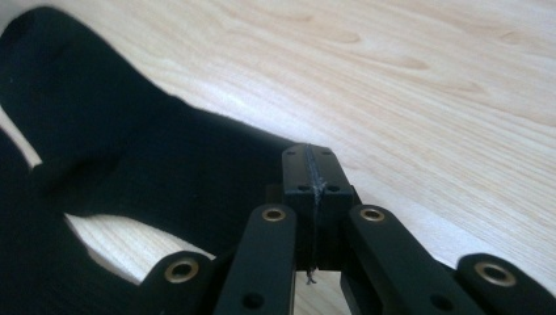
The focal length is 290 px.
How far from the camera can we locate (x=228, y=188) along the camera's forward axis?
5.64 inches

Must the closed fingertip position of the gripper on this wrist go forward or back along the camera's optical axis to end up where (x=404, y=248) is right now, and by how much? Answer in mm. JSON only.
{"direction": "back", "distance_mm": 53}

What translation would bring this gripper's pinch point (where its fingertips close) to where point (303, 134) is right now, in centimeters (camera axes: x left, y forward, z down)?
(-0.7, 5.8, -2.0)

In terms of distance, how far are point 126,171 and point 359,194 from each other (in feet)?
0.421

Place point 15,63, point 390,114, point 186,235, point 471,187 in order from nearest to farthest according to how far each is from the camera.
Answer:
point 186,235 → point 471,187 → point 390,114 → point 15,63

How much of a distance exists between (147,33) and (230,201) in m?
0.164

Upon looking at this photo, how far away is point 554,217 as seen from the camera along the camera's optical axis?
0.142m

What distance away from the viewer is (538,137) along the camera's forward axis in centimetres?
16.4

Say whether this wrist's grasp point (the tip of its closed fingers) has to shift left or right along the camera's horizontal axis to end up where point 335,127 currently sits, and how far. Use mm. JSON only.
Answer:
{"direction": "right", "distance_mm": 26}

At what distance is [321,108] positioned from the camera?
7.04 inches

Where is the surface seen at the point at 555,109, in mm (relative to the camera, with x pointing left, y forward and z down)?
(-169, 172, -29)

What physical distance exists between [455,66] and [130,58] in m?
0.229

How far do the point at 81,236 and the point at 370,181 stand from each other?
15.3cm

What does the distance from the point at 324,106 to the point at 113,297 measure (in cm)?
14.4

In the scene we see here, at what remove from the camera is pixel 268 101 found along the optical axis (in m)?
0.183

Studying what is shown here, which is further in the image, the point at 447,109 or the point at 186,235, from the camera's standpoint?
the point at 447,109

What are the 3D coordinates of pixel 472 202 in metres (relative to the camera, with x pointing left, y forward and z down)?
(-0.101, 0.146, 0.024)

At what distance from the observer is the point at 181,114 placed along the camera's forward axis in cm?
17.8

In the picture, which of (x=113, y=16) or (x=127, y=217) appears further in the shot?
(x=113, y=16)

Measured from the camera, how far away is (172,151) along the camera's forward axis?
16.4 centimetres

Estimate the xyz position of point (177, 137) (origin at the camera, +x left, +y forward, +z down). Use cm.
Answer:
(5.9, 16.9, -1.2)

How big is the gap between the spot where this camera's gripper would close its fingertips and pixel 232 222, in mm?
40

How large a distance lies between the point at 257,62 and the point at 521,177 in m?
0.172

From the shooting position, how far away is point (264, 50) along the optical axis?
8.10 inches

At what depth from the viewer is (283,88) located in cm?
18.8

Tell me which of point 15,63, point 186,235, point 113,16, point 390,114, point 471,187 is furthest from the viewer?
point 113,16
